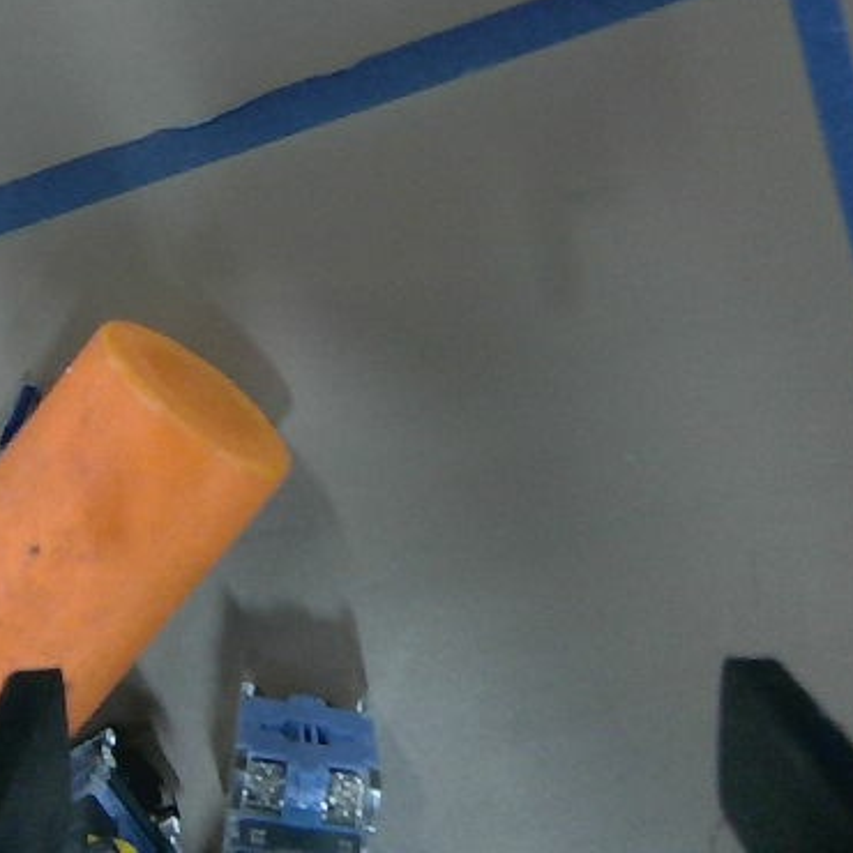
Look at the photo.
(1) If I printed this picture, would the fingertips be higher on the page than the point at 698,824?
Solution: yes
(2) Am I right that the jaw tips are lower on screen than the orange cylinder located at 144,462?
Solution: yes
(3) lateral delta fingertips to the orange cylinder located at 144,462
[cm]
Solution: left 3.9cm
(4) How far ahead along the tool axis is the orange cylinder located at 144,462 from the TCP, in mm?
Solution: 21mm
